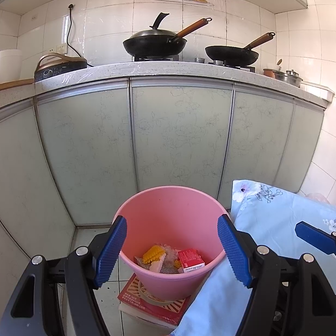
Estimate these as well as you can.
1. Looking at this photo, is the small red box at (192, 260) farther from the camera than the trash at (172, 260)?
no
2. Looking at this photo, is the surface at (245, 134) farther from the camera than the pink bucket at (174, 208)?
yes
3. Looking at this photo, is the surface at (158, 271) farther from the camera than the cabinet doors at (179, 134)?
no
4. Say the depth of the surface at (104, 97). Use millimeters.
511 millimeters
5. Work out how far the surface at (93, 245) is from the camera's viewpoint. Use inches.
3.3 inches
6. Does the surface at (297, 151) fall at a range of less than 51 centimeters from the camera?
no
